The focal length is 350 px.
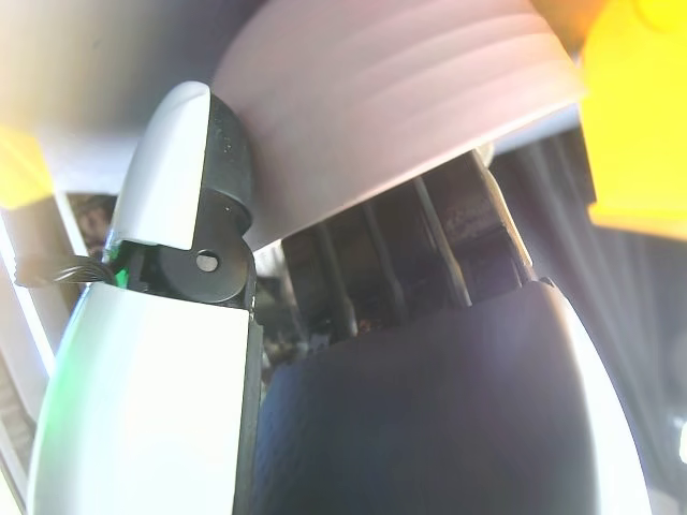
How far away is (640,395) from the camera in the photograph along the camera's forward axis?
812 mm

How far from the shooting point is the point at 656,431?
802 millimetres

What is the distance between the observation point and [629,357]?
0.82 meters

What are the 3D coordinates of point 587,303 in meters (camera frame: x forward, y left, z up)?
(0.843, -0.525, -0.069)

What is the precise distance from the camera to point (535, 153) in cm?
83.3

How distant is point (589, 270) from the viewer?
0.84 meters

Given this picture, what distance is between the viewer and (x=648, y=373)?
0.81 meters

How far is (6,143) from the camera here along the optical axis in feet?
0.49

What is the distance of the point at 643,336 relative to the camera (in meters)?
0.81

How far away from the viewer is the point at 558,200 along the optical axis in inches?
32.89
